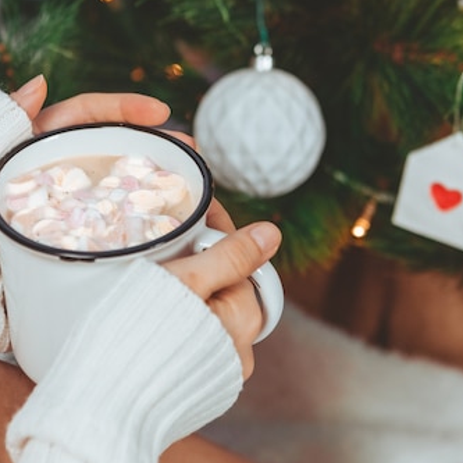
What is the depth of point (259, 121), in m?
0.783
